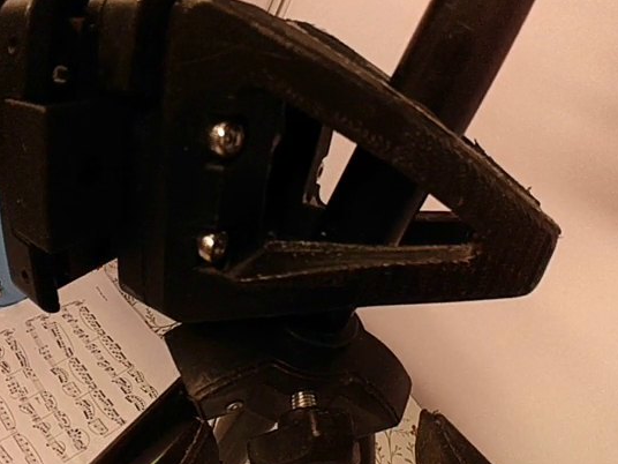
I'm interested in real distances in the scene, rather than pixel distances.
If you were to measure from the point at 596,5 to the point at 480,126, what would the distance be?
0.682 feet

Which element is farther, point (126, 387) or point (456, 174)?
point (126, 387)

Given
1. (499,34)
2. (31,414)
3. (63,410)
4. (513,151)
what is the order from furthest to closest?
1. (513,151)
2. (63,410)
3. (31,414)
4. (499,34)

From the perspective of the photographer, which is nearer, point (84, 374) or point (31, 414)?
point (31, 414)

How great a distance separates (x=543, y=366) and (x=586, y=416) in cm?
7.9

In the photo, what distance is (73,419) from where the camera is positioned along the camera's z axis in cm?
28.1

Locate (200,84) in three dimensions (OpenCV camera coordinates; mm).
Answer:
(-18, -24, 59)

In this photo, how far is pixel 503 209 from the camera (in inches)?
2.44

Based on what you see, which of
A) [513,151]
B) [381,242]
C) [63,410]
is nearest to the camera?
[381,242]

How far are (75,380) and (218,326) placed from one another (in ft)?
1.061

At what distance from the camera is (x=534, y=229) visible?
0.204ft

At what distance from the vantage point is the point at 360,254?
0.241 ft

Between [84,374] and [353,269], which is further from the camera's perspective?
[84,374]

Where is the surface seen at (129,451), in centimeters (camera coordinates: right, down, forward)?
(-5.1, 6.2, 9.1)

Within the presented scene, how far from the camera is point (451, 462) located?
6.9 centimetres

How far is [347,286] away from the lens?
7.3 cm

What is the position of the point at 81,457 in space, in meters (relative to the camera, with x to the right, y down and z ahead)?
(-0.194, 0.191, 0.257)

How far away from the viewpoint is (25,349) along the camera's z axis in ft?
1.012

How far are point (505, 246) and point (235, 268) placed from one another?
0.051 meters

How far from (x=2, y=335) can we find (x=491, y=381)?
54.5 centimetres

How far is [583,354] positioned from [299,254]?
0.406m

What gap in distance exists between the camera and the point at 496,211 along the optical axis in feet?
0.205

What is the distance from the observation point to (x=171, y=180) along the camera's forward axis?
0.065 metres
